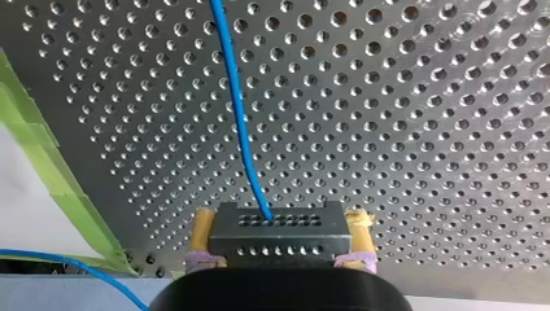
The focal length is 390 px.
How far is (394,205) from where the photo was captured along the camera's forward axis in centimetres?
33.3

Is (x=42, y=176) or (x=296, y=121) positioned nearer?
(x=296, y=121)

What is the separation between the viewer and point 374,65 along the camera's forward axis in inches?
9.69

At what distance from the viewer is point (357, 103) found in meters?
0.27

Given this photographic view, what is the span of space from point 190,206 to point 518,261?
1.018 ft

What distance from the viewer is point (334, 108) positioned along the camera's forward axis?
273 mm

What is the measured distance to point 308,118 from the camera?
28.3 cm

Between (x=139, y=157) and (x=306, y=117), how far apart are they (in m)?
0.15

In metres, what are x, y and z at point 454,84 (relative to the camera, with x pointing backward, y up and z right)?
(-0.249, 0.052, 0.113)

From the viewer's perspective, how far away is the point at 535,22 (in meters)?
0.21

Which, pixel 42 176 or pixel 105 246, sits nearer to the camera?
pixel 42 176

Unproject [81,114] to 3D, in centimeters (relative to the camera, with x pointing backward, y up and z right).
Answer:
(-31.6, 4.2, -15.7)

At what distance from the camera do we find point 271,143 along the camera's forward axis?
30.5 cm

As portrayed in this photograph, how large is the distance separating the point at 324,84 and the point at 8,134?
0.936 ft

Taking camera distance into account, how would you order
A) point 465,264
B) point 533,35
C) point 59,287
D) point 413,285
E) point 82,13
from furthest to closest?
point 59,287, point 413,285, point 465,264, point 82,13, point 533,35

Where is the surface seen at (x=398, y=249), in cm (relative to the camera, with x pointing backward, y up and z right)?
(-37.8, -8.0, 11.8)

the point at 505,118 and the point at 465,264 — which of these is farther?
the point at 465,264

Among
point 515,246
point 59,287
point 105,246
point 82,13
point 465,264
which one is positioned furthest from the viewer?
point 59,287

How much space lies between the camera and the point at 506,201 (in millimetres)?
310

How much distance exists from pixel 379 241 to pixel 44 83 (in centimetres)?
31.4

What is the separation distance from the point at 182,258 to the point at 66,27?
0.906 ft

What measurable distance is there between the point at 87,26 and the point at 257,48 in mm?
114

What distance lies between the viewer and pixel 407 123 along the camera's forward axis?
27.3 centimetres
